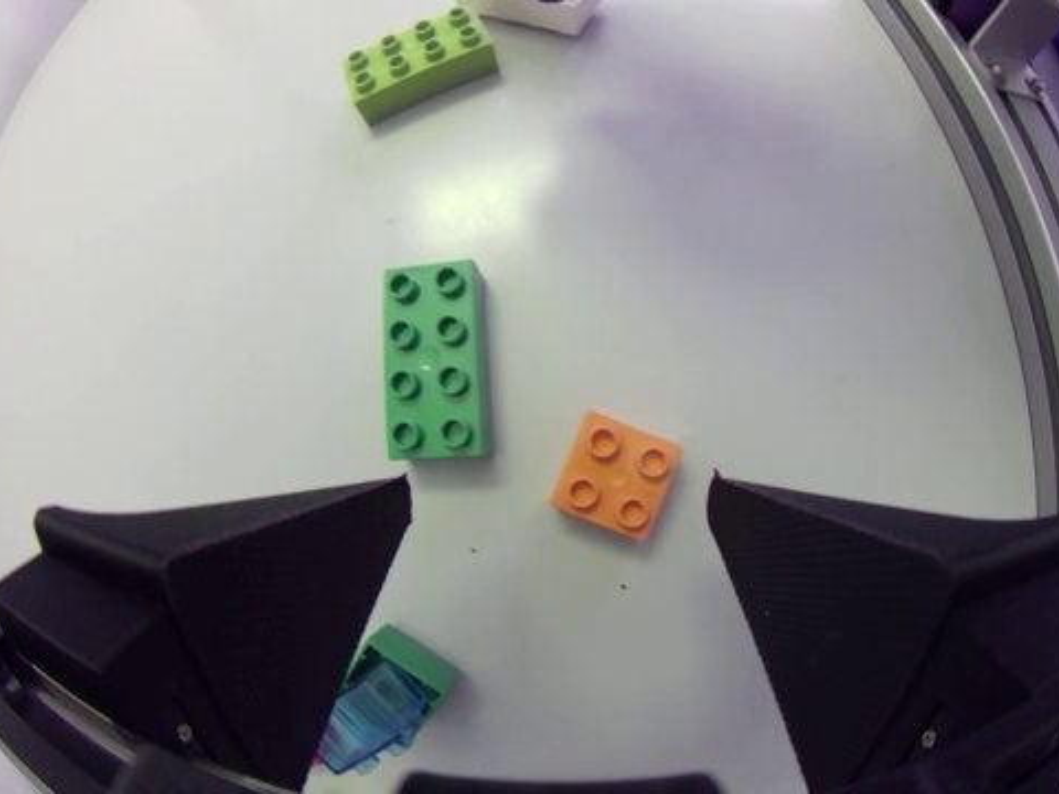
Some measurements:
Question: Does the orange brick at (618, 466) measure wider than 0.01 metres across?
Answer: Yes

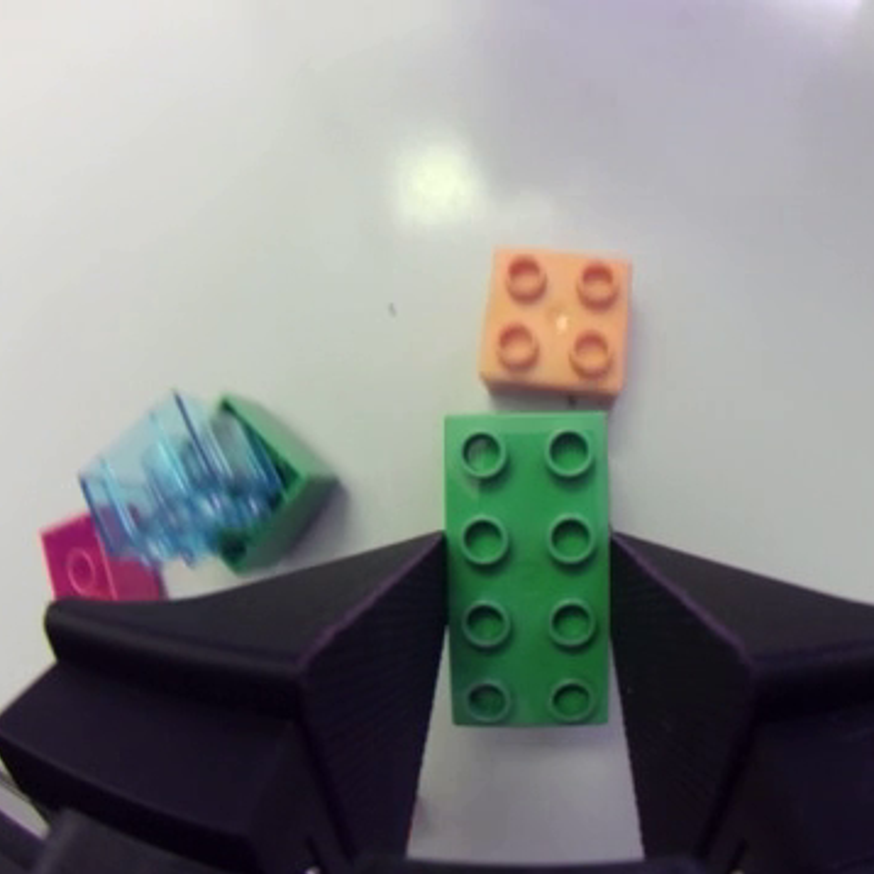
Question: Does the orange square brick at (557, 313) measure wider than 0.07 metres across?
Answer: No

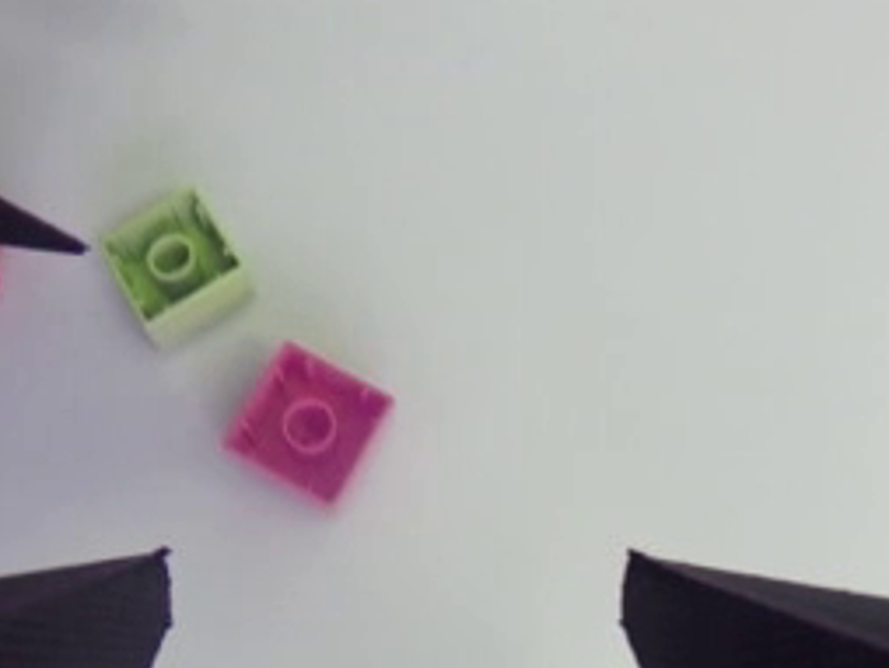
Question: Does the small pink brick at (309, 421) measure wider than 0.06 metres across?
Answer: No

